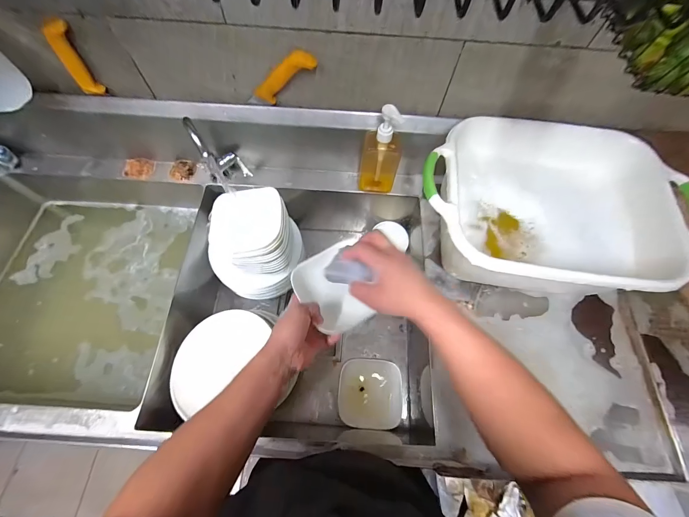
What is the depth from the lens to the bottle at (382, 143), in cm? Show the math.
Opposite edges: (389, 103), (375, 192)
Actual span across the view ≈ 19.7 cm
Apparent span = √((389 − 375)² + (192 − 103)²) = 90 px
Focal length ≈ 290 px
Depth = focal length × actual span ÷ apparent span = 290 × 19.7 ÷ 90 = 63.5 cm
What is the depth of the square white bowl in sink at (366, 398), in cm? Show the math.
Opposite edges: (370, 358), (370, 429)
Actual span across the view ≈ 17.4 cm
Apparent span = 429 − 358 = 71 px
Depth = focal length × actual span ÷ apparent span = 290 × 17.4 ÷ 71 = 71.1 cm
